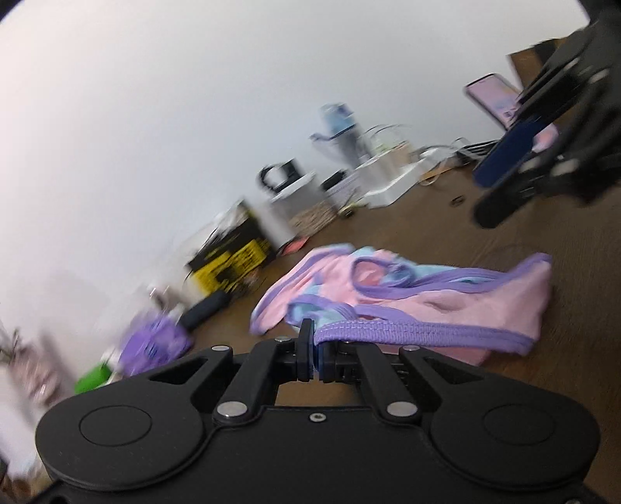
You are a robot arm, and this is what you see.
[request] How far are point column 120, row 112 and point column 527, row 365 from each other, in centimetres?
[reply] The distance is about 88.6 cm.
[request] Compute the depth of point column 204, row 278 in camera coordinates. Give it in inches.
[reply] The camera is 24.2 in from point column 204, row 278.
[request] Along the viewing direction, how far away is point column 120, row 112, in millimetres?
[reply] Its depth is about 560 mm.
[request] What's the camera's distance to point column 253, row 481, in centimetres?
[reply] Its depth is about 3.7 cm.
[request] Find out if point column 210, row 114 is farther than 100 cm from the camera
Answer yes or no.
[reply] no
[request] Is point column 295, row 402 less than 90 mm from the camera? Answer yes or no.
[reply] no
